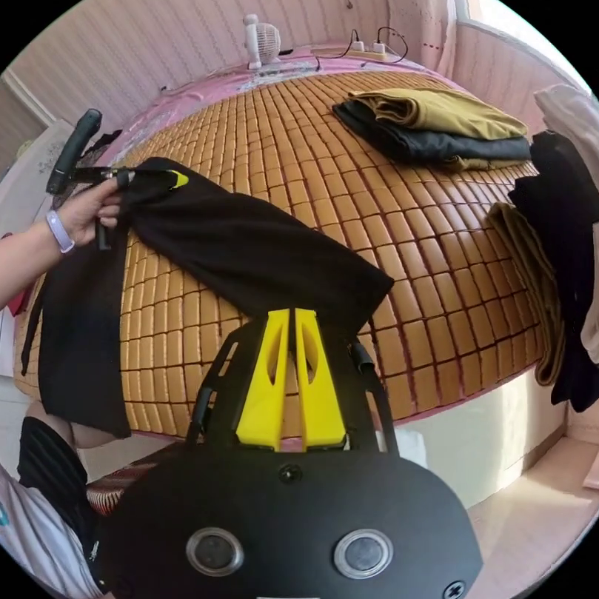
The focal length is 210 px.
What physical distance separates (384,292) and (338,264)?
0.152ft

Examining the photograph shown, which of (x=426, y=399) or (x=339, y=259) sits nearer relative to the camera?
(x=426, y=399)

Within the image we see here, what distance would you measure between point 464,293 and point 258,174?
0.27 meters

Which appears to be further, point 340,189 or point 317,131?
point 317,131

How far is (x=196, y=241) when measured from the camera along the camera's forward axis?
0.719 feet

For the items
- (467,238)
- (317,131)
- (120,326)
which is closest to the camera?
(467,238)

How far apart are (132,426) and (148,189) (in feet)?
1.19

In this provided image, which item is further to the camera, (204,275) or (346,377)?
(204,275)

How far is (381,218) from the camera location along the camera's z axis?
0.629 feet

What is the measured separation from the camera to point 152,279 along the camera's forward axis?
0.717 feet

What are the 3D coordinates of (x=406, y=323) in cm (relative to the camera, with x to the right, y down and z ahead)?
(8.7, 1.9, 15.7)

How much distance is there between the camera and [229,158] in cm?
27.5

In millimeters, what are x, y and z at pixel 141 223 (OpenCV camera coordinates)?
(-234, -116, 247)

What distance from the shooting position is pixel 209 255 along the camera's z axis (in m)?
0.21

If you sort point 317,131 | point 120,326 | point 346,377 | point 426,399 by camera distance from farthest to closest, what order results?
point 317,131 → point 120,326 → point 426,399 → point 346,377

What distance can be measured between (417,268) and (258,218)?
165 millimetres

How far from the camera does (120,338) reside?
0.666 ft

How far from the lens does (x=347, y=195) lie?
0.685ft

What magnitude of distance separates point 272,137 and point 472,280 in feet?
1.10

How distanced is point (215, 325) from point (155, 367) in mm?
87

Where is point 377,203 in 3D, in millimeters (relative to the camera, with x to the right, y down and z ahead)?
(82, -101, 199)

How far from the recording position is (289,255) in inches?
7.61

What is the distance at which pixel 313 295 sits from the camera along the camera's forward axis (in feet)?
0.58
